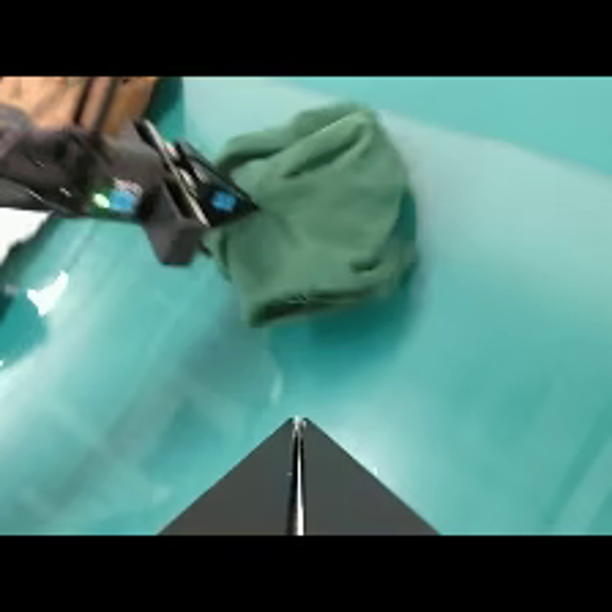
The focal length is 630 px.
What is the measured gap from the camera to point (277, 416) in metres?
0.556

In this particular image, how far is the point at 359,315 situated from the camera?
1.863ft

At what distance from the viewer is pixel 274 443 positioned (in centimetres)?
14.9

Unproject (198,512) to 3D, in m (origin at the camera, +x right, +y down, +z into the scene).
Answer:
(-0.012, 0.031, 0.113)

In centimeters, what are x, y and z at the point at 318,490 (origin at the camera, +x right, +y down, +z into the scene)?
(1.1, 3.0, 12.6)

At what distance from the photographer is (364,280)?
51.0 cm

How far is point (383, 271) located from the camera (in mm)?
515

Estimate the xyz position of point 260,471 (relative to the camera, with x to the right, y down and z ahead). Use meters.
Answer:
(-0.001, 0.028, 0.132)

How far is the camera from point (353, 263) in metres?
0.518

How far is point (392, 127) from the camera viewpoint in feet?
2.107

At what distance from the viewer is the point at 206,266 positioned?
653 mm

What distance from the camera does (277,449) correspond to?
0.476 ft
